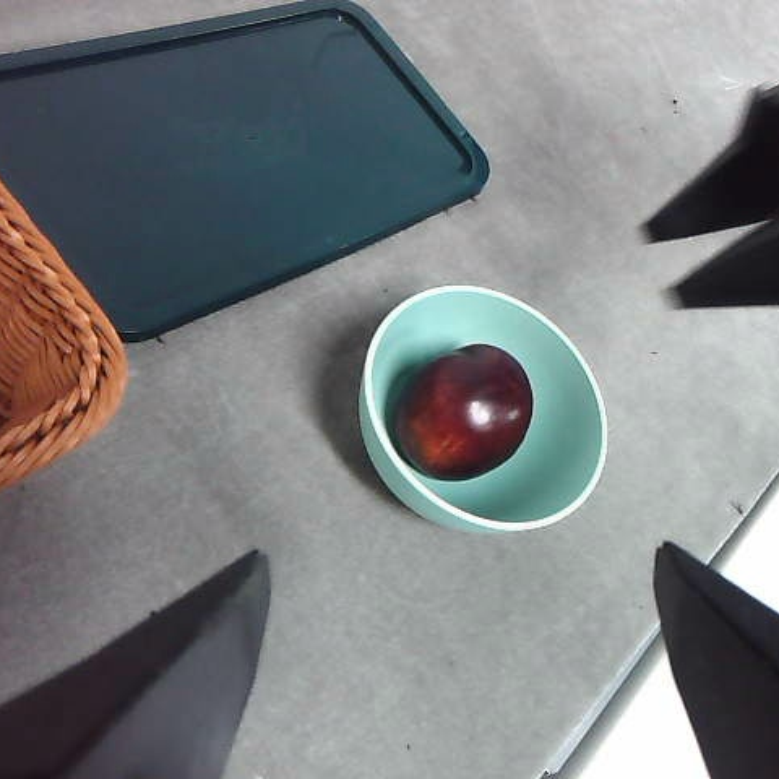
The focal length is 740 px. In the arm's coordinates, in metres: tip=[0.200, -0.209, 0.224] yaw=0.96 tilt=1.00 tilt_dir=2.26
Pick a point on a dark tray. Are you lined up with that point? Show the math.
Dark tray: at (198, 163)
Spot straight below the gripper: (269, 746)
Gap right in the picture ≈ -0.077 m
Gap up in the picture ≈ 0.269 m
Picture right, in the arm's axes = (cos(yaw), sin(yaw)) = (cos(0.96), sin(0.96)) = (0.574, 0.819)
Picture up, in the arm's axes = (-sin(yaw), cos(yaw)) = (-0.819, 0.574)
Move = gap right × picture right + gap up × picture up = -0.077 × (0.574, 0.819) + 0.269 × (-0.819, 0.574) = (-0.265, 0.091) m
Goal = tip + move = (0.200, -0.209) + (-0.265, 0.091) = (-0.065, -0.118) m
Length of the move = √((-0.265)² + 0.091²) = 0.280 m
Lined up (within 0.02 m)? 0.280 ≥ 0.02, so no
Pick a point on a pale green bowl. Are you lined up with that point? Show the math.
Pale green bowl: at (544, 482)
Spot straight below the gripper: (269, 746)
Gap right in the picture ≈ 0.109 m
Gap up in the picture ≈ 0.114 m
Picture right, in the arm's axes = (cos(yaw), sin(yaw)) = (cos(0.96), sin(0.96)) = (0.574, 0.819)
Picture up, in the arm's axes = (-sin(yaw), cos(yaw)) = (-0.819, 0.574)
Move = gap right × picture right + gap up × picture up = 0.109 × (0.574, 0.819) + 0.114 × (-0.819, 0.574) = (-0.031, 0.155) m
Goal = tip + move = (0.200, -0.209) + (-0.031, 0.155) = (0.169, -0.054) m
Length of the move = √((-0.031)² + 0.155²) = 0.158 m
Lined up (within 0.02 m)? 0.158 ≥ 0.02, so no
